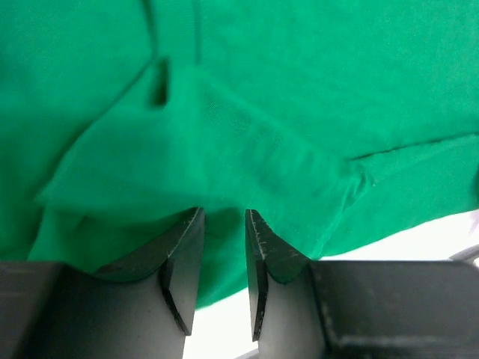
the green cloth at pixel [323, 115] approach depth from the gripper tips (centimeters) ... 6.0
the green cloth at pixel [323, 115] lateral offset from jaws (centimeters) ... 5.8 right
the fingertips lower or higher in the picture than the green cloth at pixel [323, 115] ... lower
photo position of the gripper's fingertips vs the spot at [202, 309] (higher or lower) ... higher
